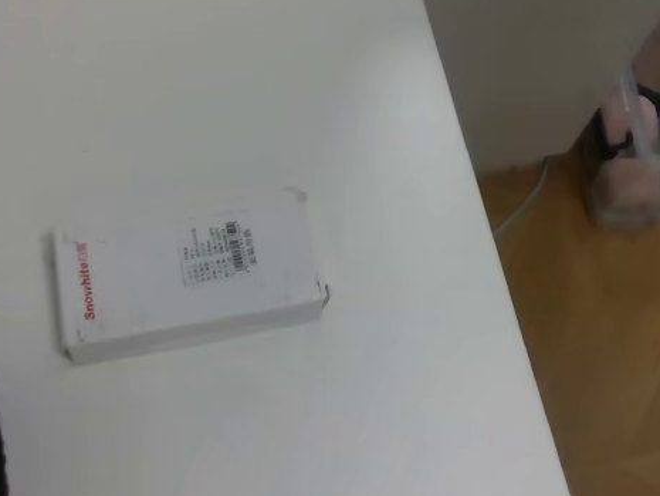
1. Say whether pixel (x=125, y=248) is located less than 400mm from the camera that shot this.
no
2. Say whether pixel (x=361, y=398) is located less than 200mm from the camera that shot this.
no
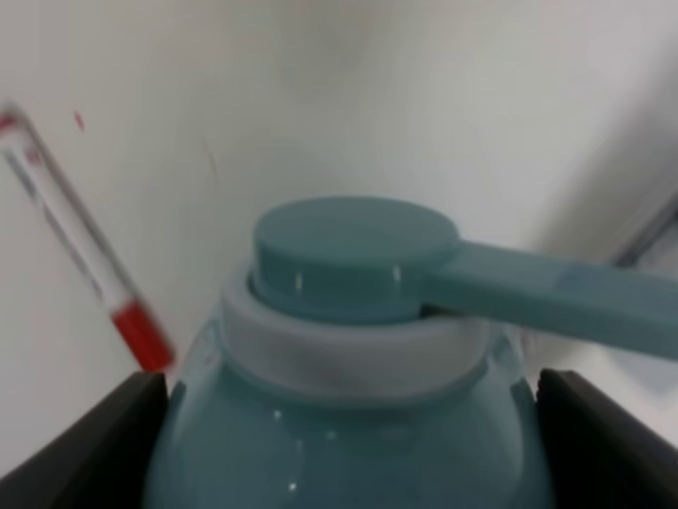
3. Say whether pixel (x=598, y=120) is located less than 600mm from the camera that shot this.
yes
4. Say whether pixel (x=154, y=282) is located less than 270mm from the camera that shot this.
no
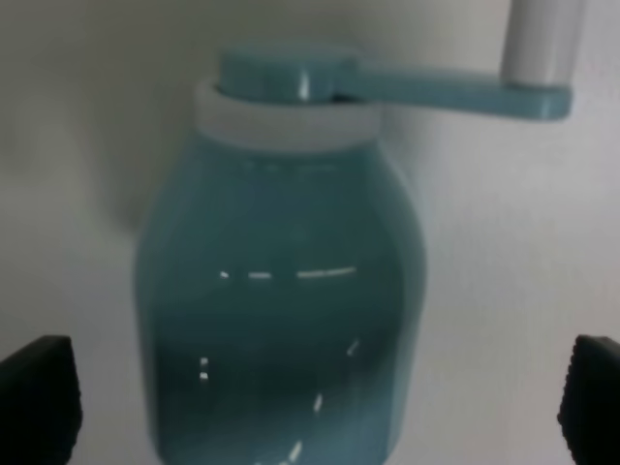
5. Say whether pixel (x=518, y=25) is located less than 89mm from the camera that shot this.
no
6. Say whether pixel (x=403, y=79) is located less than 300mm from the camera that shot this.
yes
